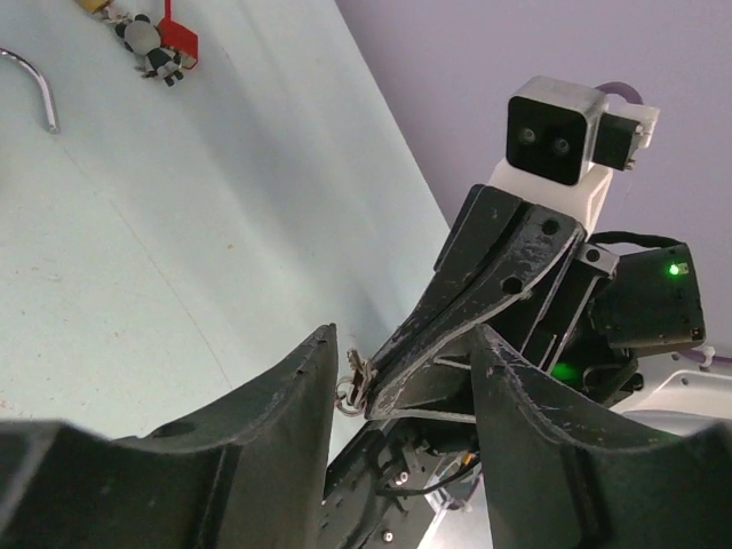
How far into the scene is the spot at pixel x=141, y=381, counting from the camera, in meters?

0.362 m.

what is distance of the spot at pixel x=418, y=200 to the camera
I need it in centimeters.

68.7 cm.

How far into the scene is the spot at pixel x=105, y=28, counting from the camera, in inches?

16.7 in.

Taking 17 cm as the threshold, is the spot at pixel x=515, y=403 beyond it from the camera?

Nope.

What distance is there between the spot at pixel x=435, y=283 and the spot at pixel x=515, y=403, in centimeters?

12.6 cm.

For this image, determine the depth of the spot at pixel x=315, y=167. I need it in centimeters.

55.8 cm.

